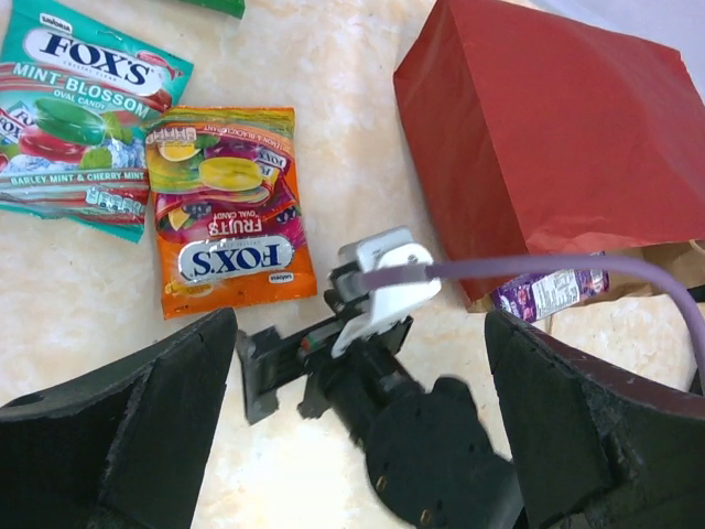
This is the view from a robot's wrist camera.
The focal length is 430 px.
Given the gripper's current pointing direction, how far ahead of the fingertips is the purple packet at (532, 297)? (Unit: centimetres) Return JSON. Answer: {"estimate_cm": 20.1}
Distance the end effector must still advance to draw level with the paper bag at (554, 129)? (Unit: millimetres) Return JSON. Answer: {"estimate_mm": 218}
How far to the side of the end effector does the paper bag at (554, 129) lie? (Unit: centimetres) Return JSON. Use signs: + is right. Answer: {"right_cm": 15.1}
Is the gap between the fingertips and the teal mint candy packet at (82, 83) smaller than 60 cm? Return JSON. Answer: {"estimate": true}
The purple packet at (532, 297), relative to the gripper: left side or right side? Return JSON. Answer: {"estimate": "right"}
